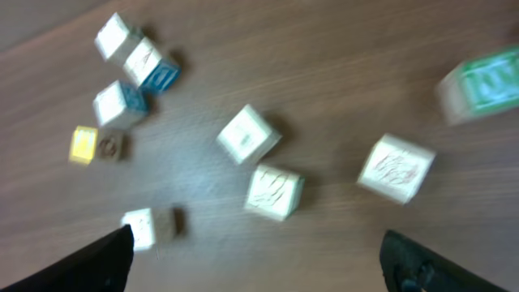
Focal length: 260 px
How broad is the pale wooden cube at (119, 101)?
Around 4.6cm
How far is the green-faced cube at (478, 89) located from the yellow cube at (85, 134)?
Around 30.8cm
